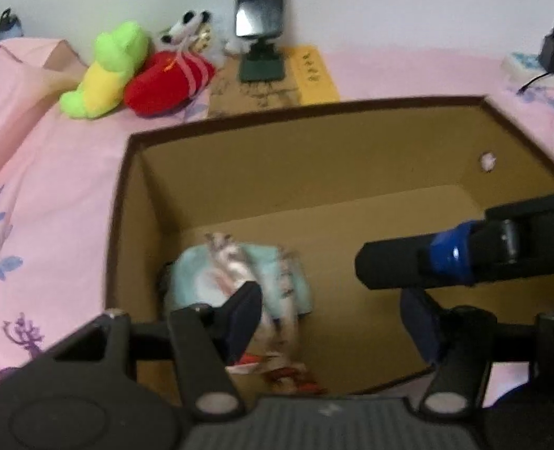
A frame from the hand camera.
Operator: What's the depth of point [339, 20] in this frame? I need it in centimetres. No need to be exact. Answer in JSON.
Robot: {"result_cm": 60}
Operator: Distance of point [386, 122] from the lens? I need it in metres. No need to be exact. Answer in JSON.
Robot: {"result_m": 0.32}
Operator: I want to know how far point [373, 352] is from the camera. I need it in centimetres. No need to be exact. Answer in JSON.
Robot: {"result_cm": 27}
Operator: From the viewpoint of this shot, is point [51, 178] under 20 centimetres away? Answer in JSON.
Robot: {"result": false}
